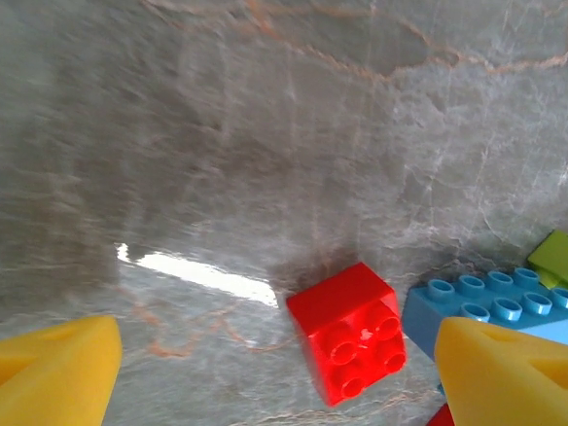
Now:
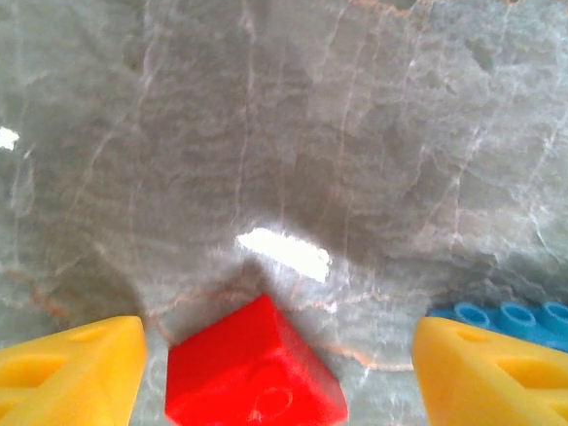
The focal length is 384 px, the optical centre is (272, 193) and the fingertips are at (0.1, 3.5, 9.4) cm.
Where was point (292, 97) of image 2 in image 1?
[320, 139]
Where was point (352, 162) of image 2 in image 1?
[361, 181]
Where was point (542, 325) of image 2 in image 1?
[489, 288]
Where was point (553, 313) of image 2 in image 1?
[495, 278]
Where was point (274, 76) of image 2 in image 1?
[308, 126]
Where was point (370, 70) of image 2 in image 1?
[369, 117]
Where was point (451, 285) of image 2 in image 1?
[432, 266]
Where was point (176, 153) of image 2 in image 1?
[243, 185]
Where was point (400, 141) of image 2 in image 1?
[391, 163]
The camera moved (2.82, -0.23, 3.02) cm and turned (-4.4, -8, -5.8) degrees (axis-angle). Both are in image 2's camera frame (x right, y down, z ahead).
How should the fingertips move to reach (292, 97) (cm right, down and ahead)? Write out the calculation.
Same point in image 1: (320, 139)
Lens distortion: small
With the camera's turn undone = (320, 139) rotated by (4.4, 8, 5.8) degrees = (384, 115)
Disparity in x = 384 - 292 = 92 px
Pixels from centre = 384 - 272 = 112 px
Depth = (focal length * move right - pixels from centre * move ahead) / disparity = (384 * 2.82 - 112 * 3.02) / 92 = (1082.88 - 338.24) / 92 = 744.64 / 92 = 8.1 cm
Right of the camera = (x - centre x) * depth / focal length = (292 - 272) * 8.1 / 384 = 0.4 cm
Down from the camera = (y - centre y) * depth / focal length = (97 - 193) * 8.1 / 384 = -2.0 cm
Offset = (right, down, depth) - fingertips = (0.4, -2.0, 8.1) - (0.1, 3.5, 9.4) = (0.3, -5.5, -1.3) cm
If I closed now, would that point be between the fingertips? no
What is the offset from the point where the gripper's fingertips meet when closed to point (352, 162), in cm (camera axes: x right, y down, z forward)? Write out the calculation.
Same point in image 1: (361, 181)
Lens distortion: small
With the camera's turn undone = (361, 181) rotated by (4.4, 8, 5.8) degrees = (423, 163)
Disparity in x = 423 - 352 = 71 px
Pixels from centre = 423 - 272 = 151 px
Depth = (focal length * move right - pixels from centre * move ahead) / disparity = (384 * 2.82 - 151 * 3.02) / 71 = (1082.88 - 456.02) / 71 = 626.86 / 71 = 8.8 cm
Right of the camera = (x - centre x) * depth / focal length = (352 - 272) * 8.8 / 384 = 1.8 cm
Down from the camera = (y - centre y) * depth / focal length = (162 - 193) * 8.8 / 384 = -0.7 cm
Offset = (right, down, depth) - fingertips = (1.8, -0.7, 8.8) - (0.1, 3.5, 9.4) = (1.7, -4.2, -0.6) cm
If I closed now, would that point be between the fingertips? no
